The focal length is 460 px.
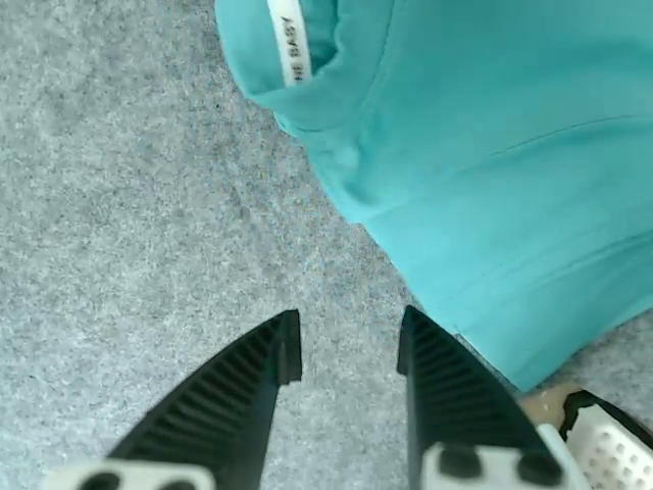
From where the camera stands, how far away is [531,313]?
222 mm

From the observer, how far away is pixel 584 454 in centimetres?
23.2

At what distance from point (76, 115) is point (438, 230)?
16.5 centimetres

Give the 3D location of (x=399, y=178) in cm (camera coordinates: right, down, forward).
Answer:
(3.3, -3.0, 20.1)

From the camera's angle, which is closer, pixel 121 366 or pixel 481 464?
pixel 481 464

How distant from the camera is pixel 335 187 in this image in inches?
8.00

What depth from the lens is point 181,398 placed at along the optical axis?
0.312 ft

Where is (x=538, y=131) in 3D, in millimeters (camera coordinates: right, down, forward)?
(89, -48, 193)

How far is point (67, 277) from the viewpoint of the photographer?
0.734 feet

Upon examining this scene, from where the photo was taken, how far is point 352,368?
23.4cm

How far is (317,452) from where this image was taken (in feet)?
0.841

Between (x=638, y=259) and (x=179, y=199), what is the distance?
0.691ft

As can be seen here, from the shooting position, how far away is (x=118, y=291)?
225 millimetres

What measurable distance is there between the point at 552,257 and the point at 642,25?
9.9 cm

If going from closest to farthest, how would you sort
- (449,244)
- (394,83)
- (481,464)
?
(481,464) < (394,83) < (449,244)

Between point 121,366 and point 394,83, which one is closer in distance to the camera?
point 394,83

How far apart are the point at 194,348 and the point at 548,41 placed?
210mm

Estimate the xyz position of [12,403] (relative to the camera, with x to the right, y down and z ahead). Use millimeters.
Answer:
(-171, 86, 251)

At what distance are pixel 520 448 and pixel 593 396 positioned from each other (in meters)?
0.195

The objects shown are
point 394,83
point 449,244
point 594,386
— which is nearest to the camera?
point 394,83

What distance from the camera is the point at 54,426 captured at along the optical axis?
25.6 cm

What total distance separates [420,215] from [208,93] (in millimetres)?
105
